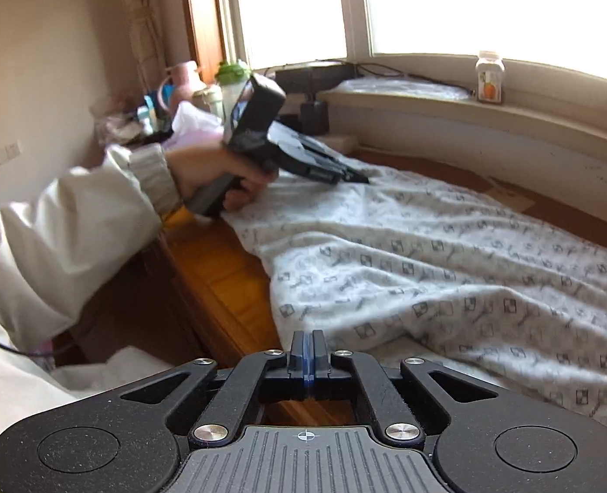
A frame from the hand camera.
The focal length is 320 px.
which is deeper the pale sleeve seen at <83, 213> or the point at <37, 159>
A. the pale sleeve seen at <83, 213> B. the point at <37, 159>
Answer:
B
Is the point at <105, 254> nearer to the point the photo was taken from than the point at <216, 12>?
A. Yes B. No
Answer:
A
between the point at <355, 256> and the point at <445, 200> which is further from camera
A. the point at <355, 256> B. the point at <445, 200>
Answer:
B
Assess if the point at <292, 253> is at a larger distance from the camera than the point at <458, 181>.
A. Yes B. No
Answer:
B
If you stretched a string from the point at <458, 181> straight to the pale sleeve seen at <83, 213>, how long would it be?
A. 487 mm B. 1027 mm
Answer:
A
